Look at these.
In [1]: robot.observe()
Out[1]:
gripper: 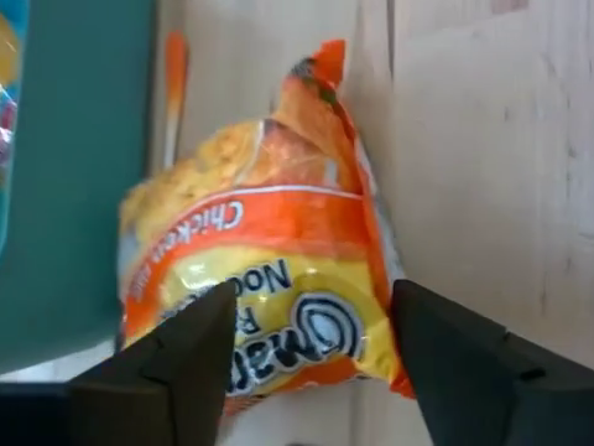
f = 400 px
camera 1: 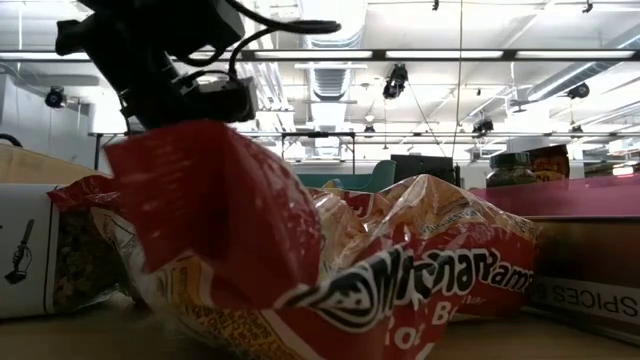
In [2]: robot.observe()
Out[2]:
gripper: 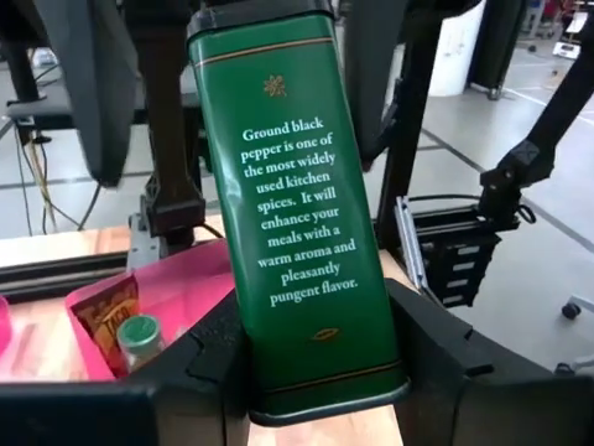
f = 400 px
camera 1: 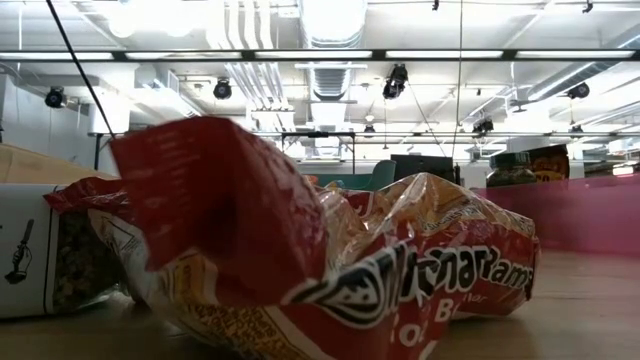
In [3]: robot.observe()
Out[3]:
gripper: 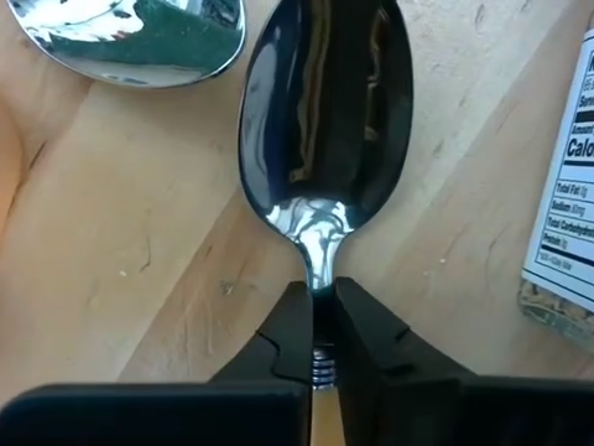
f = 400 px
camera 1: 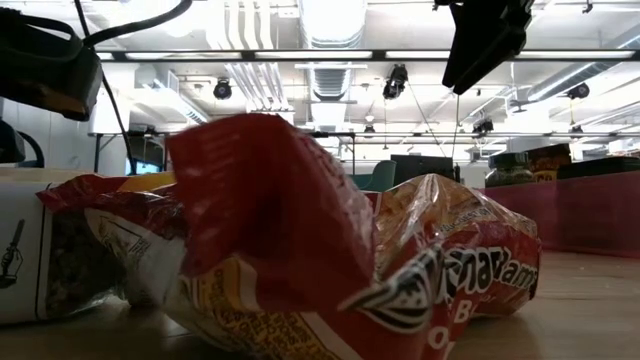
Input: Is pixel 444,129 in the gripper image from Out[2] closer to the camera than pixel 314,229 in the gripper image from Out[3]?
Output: nope
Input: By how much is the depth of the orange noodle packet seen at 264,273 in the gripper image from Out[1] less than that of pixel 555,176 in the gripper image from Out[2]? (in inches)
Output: 110.6 in
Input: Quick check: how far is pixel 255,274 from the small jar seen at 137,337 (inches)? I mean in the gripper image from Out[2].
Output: 14.8 in
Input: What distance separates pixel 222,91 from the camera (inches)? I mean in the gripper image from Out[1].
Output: 8.0 in
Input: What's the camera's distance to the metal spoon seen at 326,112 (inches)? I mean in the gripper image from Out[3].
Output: 3.6 in
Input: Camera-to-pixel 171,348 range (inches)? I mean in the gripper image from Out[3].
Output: 4.2 in
